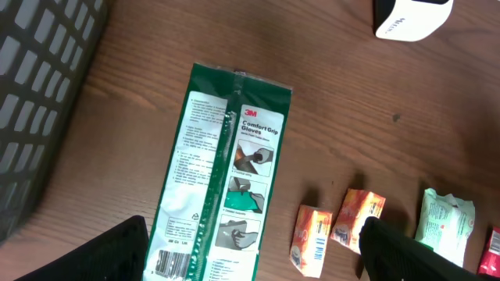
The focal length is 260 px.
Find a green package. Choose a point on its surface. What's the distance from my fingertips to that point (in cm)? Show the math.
Where the fingertips would meet: pixel (249, 230), depth ≈ 9.5 cm
Green package: pixel (207, 232), depth ≈ 30.7 cm
Ahead = object depth - fingertip depth = 30.7 - 9.5 = 21.2 cm
Right of the fingertips ≈ -5.3 cm
Down from the fingertips ≈ 7.8 cm
Total distance = sqrt(ahead^2 + right^2 + down^2) = sqrt(21.2^2 + (-5.3)^2 + 7.8^2) = 23.2 cm
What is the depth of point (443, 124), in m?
0.402
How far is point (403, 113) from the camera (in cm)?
39.0
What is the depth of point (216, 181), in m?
0.317
